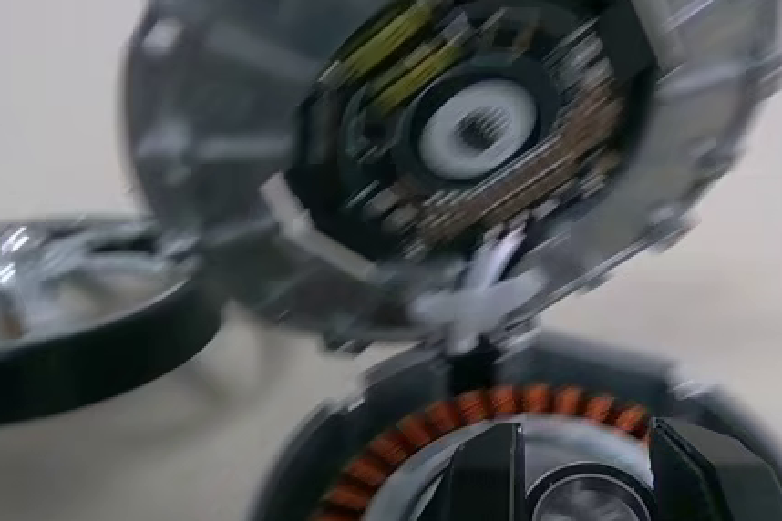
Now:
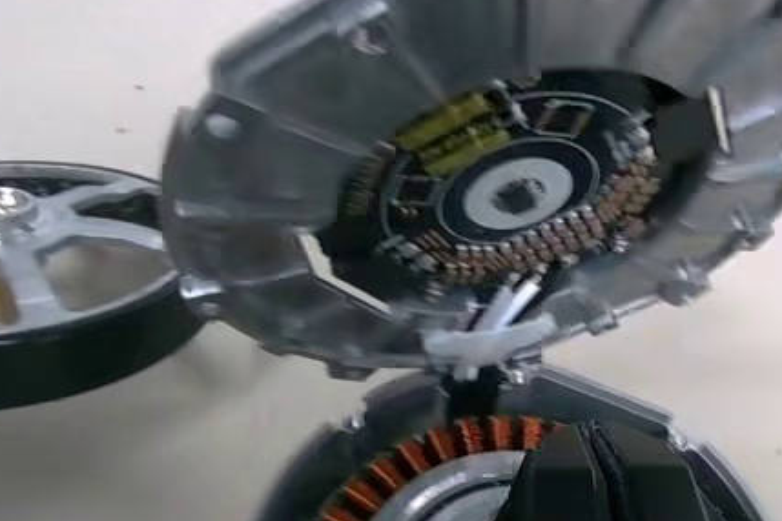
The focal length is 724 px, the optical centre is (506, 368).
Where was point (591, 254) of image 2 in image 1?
[569, 195]
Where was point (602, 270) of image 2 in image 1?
[583, 214]
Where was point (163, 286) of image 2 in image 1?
[167, 296]
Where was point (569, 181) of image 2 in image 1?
[531, 106]
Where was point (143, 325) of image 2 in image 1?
[145, 334]
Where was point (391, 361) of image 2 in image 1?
[385, 333]
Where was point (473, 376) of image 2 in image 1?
[470, 345]
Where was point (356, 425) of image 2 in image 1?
[353, 406]
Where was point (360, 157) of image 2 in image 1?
[311, 82]
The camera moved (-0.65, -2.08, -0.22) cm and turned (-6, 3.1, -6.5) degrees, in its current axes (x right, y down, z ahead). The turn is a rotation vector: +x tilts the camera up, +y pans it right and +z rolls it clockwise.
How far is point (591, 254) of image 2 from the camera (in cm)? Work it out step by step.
Same point in image 1: (569, 195)
Lens distortion: small
Without the rotation = (569, 195) rotated by (6, -3.1, 6.5) degrees = (555, 120)
Parallax in y = 120 − 254 = -134 px
Pixels from centre = 120 − 368 = -248 px
Depth = (focal length × move down − pixels from centre × move ahead) ÷ parallax = (724 × (-2.08) − (-248) × (-0.22)) ÷ (-134) = (-1505.92 − 54.56) ÷ (-134) = -1560.48 ÷ (-134) = 11.6 cm
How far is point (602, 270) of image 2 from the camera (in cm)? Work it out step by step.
Same point in image 1: (583, 214)
Lens distortion: small
Without the rotation = (583, 214) rotated by (6, -3.1, 6.5) degrees = (567, 142)
Parallax in y = 142 − 270 = -128 px
Pixels from centre = 142 − 368 = -226 px
Depth = (focal length × move down − pixels from centre × move ahead) ÷ parallax = (724 × (-2.08) − (-226) × (-0.22)) ÷ (-128) = (-1505.92 − 49.72) ÷ (-128) = -1555.64 ÷ (-128) = 12.2 cm
